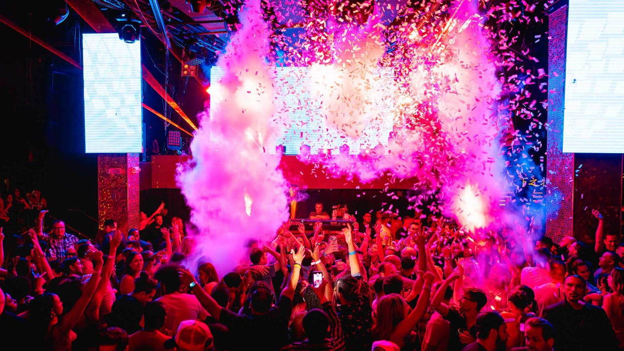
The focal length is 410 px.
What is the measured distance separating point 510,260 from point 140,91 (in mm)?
6555

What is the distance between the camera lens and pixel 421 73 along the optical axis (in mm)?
7641

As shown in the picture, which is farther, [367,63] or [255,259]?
[367,63]

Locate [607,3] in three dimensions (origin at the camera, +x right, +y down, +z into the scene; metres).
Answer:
(4.07, -2.37, 5.70)

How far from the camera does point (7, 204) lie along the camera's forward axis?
7.45 m

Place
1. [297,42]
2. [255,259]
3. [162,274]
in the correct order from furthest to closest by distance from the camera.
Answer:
[297,42] > [255,259] > [162,274]

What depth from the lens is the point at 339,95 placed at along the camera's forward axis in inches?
304

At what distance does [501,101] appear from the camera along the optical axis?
26.5 ft

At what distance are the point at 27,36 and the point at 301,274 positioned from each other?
280 inches

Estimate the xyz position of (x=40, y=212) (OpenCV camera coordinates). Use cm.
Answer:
(-353, 48, 538)

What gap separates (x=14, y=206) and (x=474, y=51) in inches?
351

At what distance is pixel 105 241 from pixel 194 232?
11.5 feet

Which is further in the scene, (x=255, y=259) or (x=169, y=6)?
(x=169, y=6)

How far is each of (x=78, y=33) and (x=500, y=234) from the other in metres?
8.04

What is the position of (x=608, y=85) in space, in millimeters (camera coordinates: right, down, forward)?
(4216, -1278, 5883)

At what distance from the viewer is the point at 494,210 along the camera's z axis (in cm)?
808

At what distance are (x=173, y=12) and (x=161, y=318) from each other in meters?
5.90

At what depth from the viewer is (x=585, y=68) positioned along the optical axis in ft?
19.7

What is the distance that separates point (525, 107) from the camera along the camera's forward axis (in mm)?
7914

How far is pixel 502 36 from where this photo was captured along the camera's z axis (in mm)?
6879

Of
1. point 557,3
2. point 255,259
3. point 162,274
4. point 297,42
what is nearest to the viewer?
point 162,274

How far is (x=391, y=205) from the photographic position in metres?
8.92

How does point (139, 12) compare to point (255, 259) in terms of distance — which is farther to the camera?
point (139, 12)
